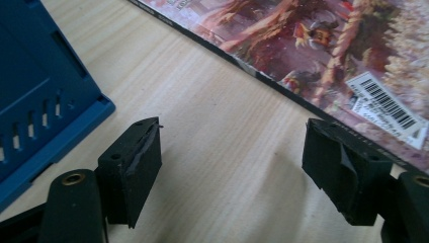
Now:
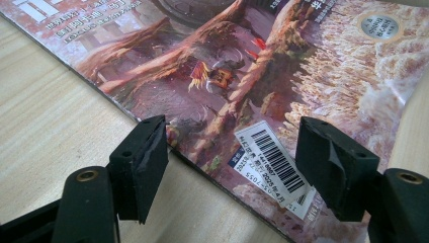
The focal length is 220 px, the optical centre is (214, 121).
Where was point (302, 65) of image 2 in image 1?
[390, 24]
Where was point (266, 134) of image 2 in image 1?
[373, 82]
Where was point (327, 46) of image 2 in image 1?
[409, 7]
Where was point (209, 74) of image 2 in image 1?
[310, 33]
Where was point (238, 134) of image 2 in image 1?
[348, 82]
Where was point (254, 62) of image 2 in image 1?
[346, 22]
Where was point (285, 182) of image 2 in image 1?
[399, 121]
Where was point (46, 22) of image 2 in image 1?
out of view
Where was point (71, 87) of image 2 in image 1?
[188, 49]
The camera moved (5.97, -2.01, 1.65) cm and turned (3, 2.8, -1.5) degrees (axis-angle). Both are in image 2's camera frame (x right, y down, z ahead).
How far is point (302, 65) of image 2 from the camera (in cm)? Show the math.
Same point in image 1: (390, 24)
Lens distortion: small
With the camera's turn undone = (390, 24) rotated by (-3, -2.8, 1.5) degrees = (372, 45)
Disparity in x = 372 - 302 = 70 px
Pixels from centre = 372 - 214 = 158 px
Depth = (focal length × move right - pixels from centre × move ahead) / disparity = (220 × 5.97 - 158 × 1.65) / 70 = (1313.4 - 260.7) / 70 = 1052.7 / 70 = 15.0 cm
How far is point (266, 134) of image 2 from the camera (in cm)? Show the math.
Same point in image 1: (373, 82)
Lens distortion: small
With the camera's turn undone = (373, 82) rotated by (-3, -2.8, 1.5) degrees = (357, 99)
Disparity in x = 357 - 266 = 91 px
Pixels from centre = 357 - 214 = 143 px
Depth = (focal length × move right - pixels from centre × move ahead) / disparity = (220 × 5.97 - 143 × 1.65) / 91 = (1313.4 - 235.95) / 91 = 1077.45 / 91 = 11.8 cm
